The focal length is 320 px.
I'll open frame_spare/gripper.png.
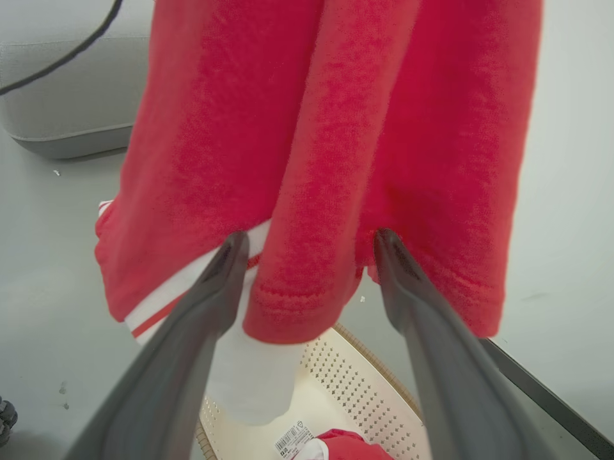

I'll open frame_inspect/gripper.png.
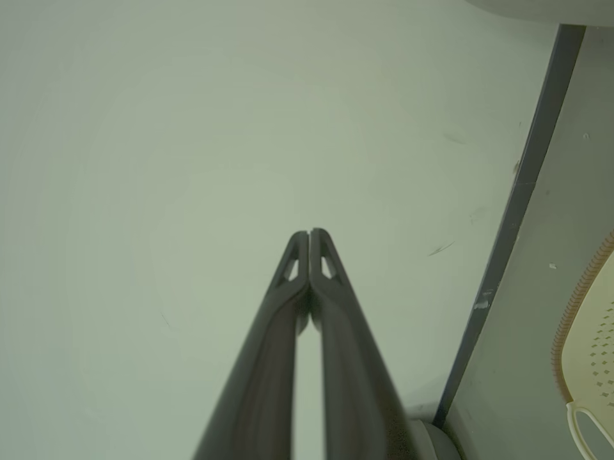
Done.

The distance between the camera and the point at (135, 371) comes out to seventy-one centimetres.
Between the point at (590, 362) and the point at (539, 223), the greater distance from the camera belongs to the point at (539, 223).
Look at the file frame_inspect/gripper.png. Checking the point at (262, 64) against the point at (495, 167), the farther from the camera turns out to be the point at (495, 167).
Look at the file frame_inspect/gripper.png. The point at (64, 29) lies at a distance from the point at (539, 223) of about seventy-seven centimetres.
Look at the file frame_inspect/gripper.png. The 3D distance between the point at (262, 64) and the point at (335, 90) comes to eleven centimetres.
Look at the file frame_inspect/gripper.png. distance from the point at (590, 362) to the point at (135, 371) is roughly eighty-three centimetres
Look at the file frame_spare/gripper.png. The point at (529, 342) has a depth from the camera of fifty-three centimetres.
